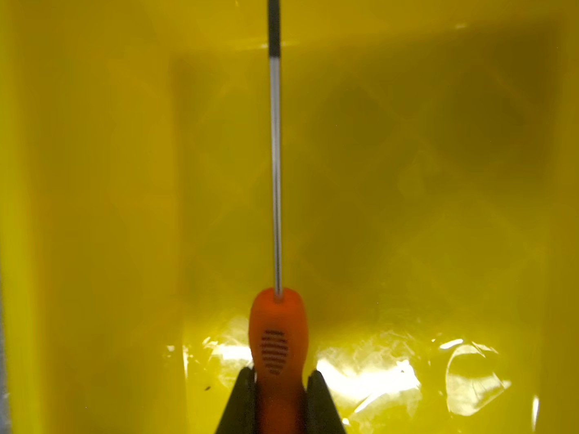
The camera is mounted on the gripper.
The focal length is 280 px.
From the screwdriver near [276, 341] to the surface at [358, 131] it is 8.4 centimeters.
Of the surface at [416, 124] and the screwdriver near [276, 341], the camera is farther from the surface at [416, 124].
The estimated depth of the surface at [328, 292] from the camera is 12.3 centimeters.
